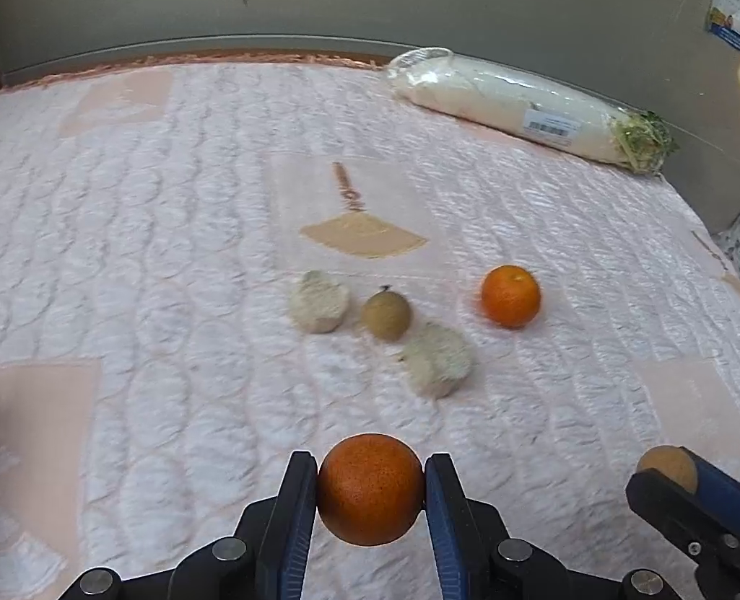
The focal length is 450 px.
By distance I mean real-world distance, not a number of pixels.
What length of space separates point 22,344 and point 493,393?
24.1 centimetres

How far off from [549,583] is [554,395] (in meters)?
0.165

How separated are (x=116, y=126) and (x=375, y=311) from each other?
300mm

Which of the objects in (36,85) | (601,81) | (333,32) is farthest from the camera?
(601,81)

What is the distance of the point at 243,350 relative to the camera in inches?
7.84

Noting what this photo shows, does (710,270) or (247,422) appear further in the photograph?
(710,270)

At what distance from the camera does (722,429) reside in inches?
8.64

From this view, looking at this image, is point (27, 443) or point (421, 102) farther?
point (421, 102)

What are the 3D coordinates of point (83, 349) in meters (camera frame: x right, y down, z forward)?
(-0.137, 0.019, 0.181)

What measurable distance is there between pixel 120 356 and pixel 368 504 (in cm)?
14.3

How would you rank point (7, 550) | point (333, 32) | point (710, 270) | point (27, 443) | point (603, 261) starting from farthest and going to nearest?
point (333, 32) → point (710, 270) → point (603, 261) → point (27, 443) → point (7, 550)

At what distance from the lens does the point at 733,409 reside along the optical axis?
233mm

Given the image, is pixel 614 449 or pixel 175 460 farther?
pixel 614 449

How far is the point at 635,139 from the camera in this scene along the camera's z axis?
396 millimetres

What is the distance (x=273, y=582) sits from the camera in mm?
67

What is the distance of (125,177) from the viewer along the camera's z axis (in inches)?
10.82

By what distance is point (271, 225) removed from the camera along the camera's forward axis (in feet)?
0.860

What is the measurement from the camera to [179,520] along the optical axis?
141 millimetres

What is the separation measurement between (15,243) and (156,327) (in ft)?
0.451

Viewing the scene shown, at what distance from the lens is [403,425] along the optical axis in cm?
18.8

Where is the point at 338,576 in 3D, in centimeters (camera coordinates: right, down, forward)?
(-1.1, 10.0, 13.9)

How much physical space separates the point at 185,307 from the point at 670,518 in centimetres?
23.1

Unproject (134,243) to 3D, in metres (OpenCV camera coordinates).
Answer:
(-0.136, -0.037, 0.233)
